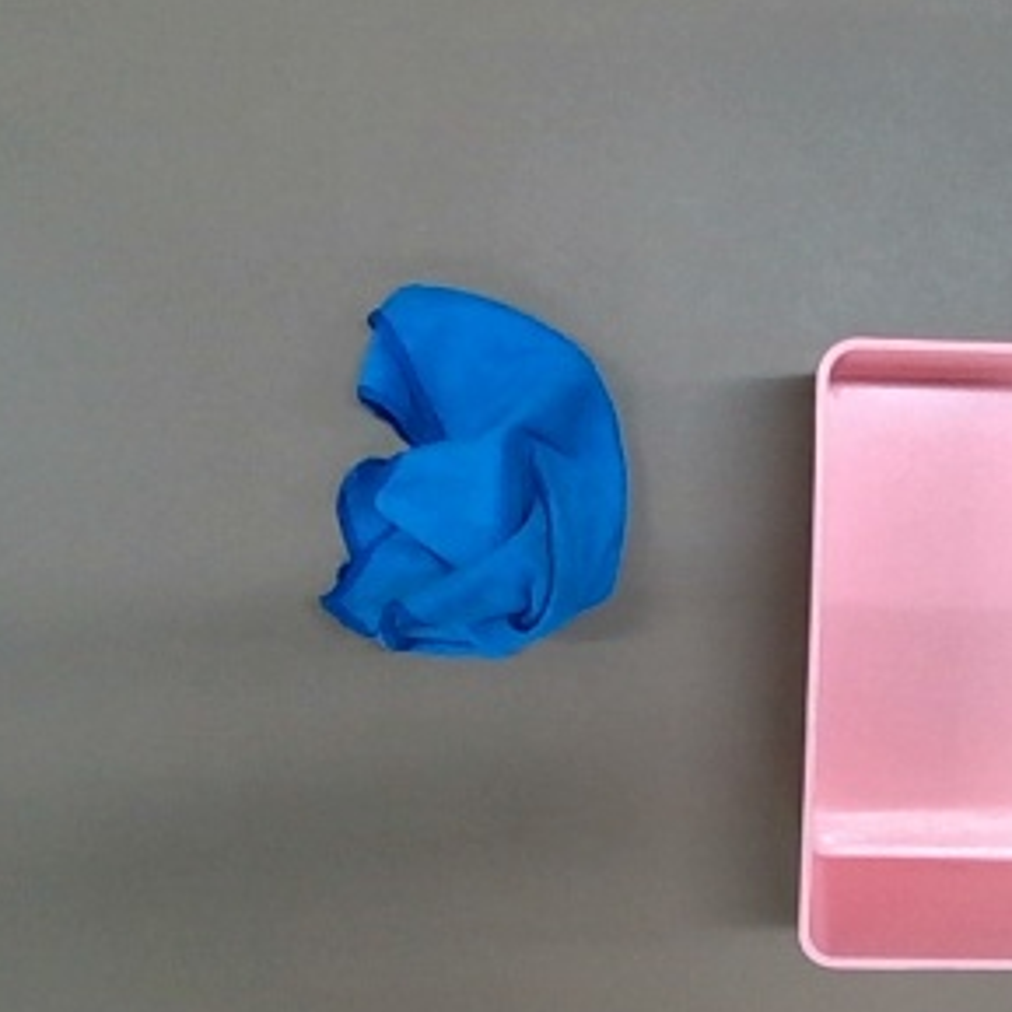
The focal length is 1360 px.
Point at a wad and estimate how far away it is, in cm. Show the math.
Pixel: (481, 520)
Opposite edges: (460, 656), (515, 310)
Apparent size = sqrt((515 - 460)**2 + (656 - 310)**2) = 350 px
True size ~ 15.1 cm
Depth = focal length * true size / apparent size = 1360 * 15.1 / 350 = 58.7 cm
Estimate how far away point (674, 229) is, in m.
0.59
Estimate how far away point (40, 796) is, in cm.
63.2
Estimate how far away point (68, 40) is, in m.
0.58
